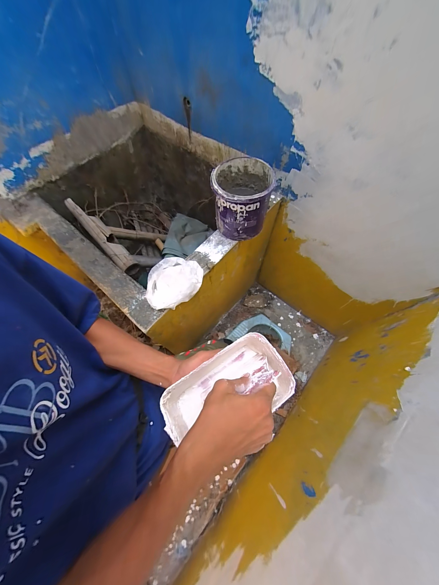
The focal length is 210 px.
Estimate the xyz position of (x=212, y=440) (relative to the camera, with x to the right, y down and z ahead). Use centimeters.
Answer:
(-0.8, 15.7, 21.7)

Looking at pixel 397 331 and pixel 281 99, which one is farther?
pixel 397 331

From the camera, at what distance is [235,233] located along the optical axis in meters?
0.710

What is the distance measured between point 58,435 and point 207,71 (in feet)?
3.654

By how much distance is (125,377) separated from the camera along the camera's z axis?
420mm

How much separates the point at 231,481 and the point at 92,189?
1626mm

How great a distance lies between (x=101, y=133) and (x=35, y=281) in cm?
99.7

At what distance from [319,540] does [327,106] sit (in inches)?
40.69

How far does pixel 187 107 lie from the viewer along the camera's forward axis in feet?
2.774

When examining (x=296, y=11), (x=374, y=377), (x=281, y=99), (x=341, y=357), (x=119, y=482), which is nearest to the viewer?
(x=119, y=482)

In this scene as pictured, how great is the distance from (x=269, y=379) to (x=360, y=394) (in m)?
0.611

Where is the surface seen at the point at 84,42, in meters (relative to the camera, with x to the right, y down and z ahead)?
(-0.442, -0.821, 0.673)

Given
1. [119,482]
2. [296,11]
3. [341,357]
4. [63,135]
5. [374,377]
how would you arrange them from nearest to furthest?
[119,482]
[296,11]
[374,377]
[63,135]
[341,357]

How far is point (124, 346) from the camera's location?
38.1 centimetres

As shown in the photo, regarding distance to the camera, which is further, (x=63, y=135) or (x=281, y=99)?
(x=63, y=135)

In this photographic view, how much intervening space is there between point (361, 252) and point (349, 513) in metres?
0.732

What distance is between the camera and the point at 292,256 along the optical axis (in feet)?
3.466

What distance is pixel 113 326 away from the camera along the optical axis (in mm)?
393

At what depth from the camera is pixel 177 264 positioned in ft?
2.074

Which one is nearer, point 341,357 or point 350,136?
point 350,136

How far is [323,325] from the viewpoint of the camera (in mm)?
1276

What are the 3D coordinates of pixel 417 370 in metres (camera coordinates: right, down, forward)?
(0.518, 0.206, 0.538)

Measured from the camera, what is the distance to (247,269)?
109.7cm
